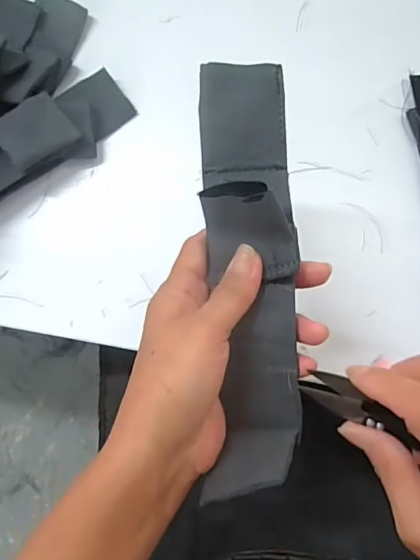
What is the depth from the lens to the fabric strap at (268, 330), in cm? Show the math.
Opposite edges: (252, 63), (249, 491)
Actual size parallel to the image plane ≈ 21.2 cm
Apparent size = √((252 - 249)² + (491 - 63)²) = 428 px
Focal length ≈ 460 px
Distance = focal length · actual size / apparent size = 460 · 21.2 / 428 = 22.8 cm
